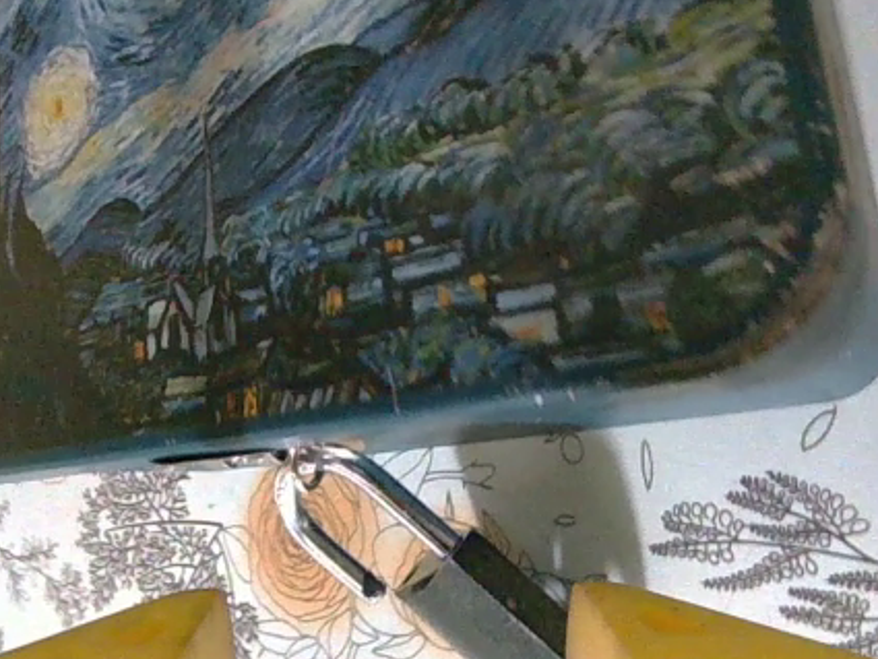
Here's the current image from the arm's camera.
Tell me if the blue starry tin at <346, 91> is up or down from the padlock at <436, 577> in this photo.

up

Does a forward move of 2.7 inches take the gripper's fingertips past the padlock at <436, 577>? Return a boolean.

true

